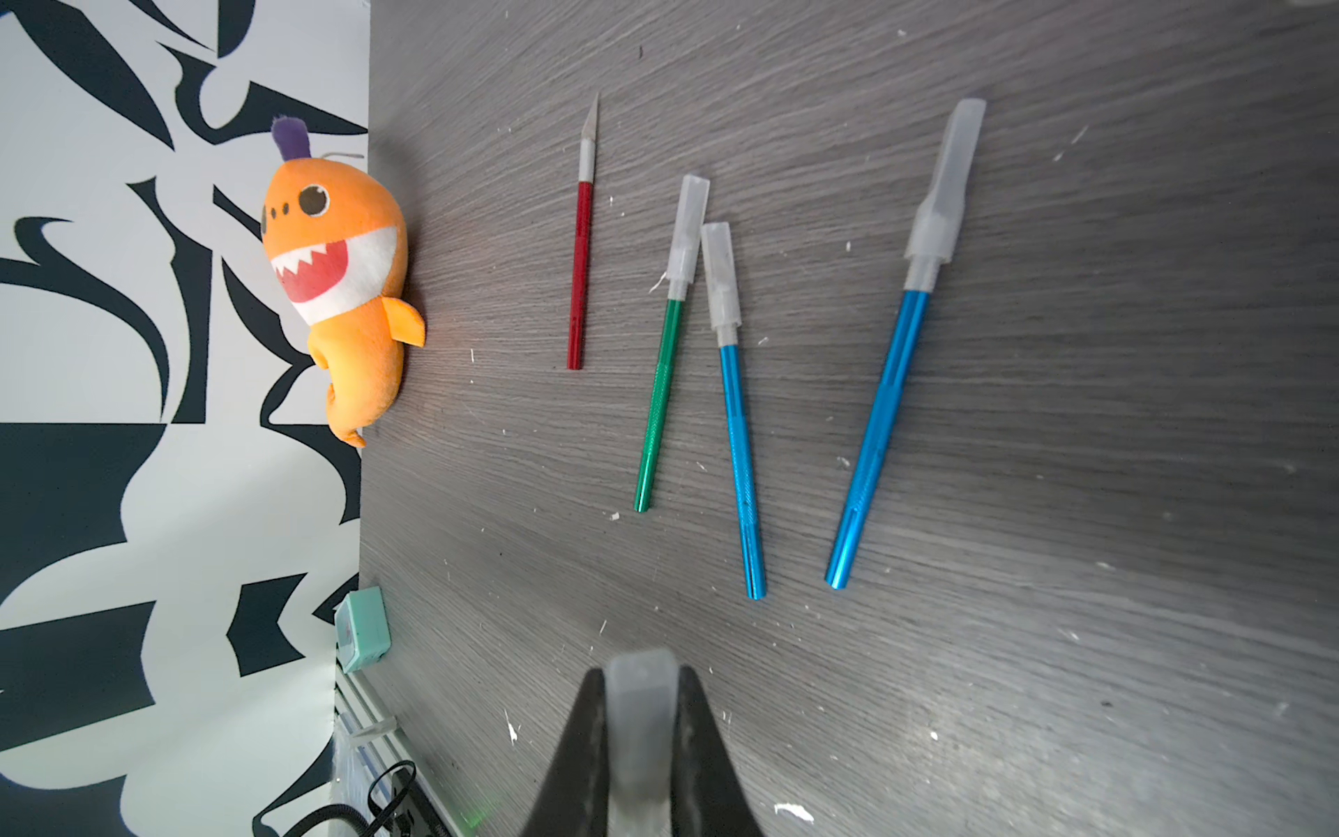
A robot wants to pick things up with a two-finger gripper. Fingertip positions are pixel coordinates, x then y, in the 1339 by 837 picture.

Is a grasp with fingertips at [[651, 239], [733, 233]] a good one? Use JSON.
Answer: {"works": false, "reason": "slips"}

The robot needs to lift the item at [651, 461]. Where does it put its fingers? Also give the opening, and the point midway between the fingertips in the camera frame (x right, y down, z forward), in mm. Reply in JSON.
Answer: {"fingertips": [[651, 349], [699, 359]], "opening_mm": 29, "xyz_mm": [13, -29, 217]}

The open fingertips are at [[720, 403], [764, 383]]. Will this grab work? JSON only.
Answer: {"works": true}

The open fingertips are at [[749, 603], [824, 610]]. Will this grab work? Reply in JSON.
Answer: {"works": false, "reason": "slips"}

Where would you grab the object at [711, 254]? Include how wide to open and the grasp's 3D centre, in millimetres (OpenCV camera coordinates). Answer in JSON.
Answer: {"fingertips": [[713, 409], [773, 396]], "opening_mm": 29, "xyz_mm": [39, -7, 192]}

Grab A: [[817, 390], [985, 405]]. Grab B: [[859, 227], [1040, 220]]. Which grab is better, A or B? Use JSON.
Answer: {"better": "A", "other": "slips"}

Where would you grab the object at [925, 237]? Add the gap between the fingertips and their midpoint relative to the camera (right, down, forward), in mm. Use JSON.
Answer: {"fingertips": [[844, 401], [939, 423]], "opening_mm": 30, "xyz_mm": [80, -3, 154]}

